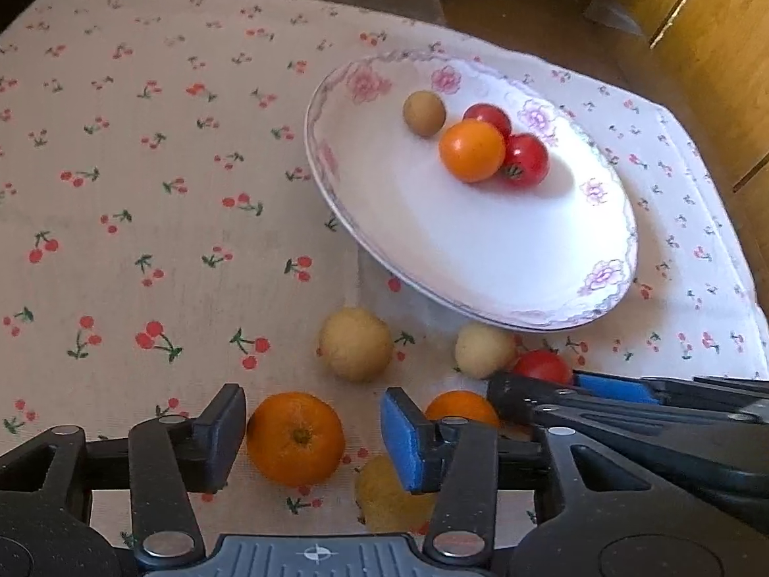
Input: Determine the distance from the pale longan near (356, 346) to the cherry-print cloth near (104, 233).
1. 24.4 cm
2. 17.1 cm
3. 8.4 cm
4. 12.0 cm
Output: 4.
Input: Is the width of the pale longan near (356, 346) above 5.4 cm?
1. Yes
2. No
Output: 2.
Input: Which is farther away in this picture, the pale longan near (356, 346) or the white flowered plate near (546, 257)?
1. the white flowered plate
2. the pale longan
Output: 1.
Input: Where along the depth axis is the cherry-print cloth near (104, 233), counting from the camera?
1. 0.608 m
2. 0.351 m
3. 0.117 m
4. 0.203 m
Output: 4.
